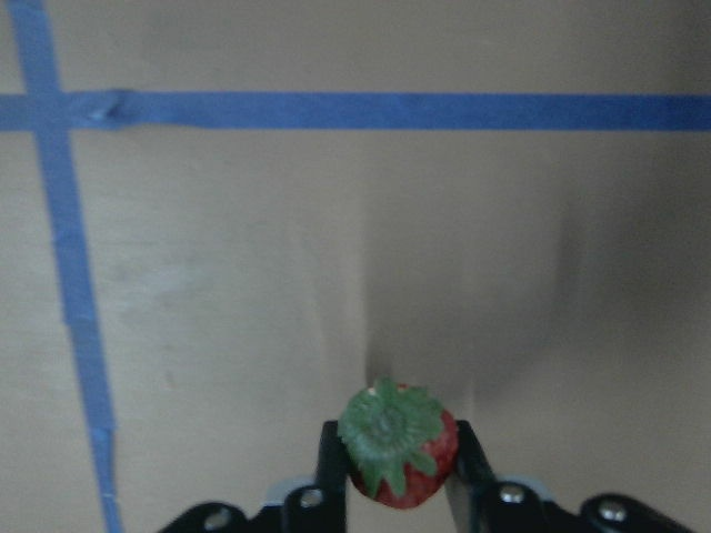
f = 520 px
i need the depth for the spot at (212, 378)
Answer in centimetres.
17.1 cm
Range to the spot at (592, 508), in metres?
0.106 m
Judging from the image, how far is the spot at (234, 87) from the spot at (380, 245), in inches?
2.5 in
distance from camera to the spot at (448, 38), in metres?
0.143 m
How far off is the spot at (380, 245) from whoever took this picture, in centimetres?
16.0 cm
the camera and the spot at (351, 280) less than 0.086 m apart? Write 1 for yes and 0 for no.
0
